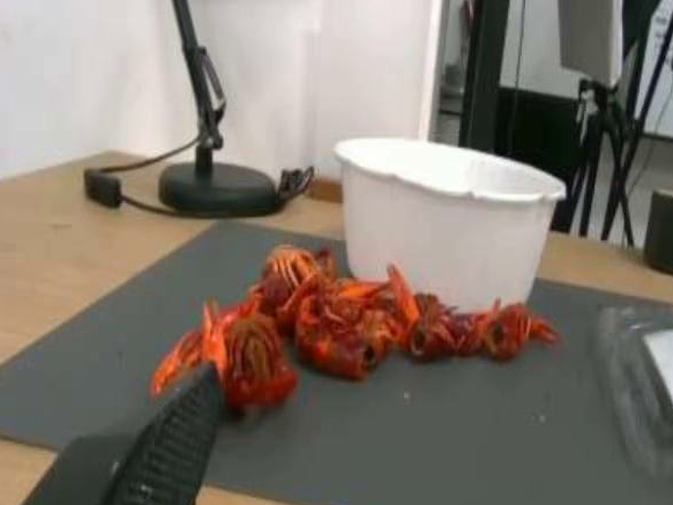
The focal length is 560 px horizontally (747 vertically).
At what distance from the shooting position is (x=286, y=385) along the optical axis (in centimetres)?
33.4

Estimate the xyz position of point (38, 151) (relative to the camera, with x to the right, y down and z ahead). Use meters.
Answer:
(-0.460, -0.114, 0.950)

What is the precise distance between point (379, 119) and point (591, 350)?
41.9 centimetres

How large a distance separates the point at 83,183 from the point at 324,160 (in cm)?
30.5

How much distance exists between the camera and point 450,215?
1.487ft

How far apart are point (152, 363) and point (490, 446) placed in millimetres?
219

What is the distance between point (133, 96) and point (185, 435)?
870 mm

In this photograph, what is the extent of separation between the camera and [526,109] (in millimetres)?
2602

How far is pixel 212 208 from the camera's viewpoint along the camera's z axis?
682 mm

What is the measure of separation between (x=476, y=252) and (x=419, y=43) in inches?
14.42

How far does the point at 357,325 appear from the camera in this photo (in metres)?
0.41

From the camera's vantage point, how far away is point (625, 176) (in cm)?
195.3

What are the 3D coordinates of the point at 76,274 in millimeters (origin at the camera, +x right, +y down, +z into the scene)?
(-215, 15, 500)

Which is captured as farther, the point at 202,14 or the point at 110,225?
the point at 202,14

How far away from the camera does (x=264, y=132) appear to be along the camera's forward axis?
0.88m

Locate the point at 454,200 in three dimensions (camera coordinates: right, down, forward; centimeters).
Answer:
(9.4, -3.0, 44.9)

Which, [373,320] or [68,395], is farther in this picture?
[373,320]

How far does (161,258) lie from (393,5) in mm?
400

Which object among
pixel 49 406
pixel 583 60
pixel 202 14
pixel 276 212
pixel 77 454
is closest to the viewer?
pixel 77 454

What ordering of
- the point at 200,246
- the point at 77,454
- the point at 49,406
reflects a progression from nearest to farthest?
the point at 77,454, the point at 49,406, the point at 200,246

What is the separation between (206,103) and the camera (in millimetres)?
726

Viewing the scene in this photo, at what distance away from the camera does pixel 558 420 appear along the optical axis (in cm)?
36.1

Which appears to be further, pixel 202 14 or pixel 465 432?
pixel 202 14
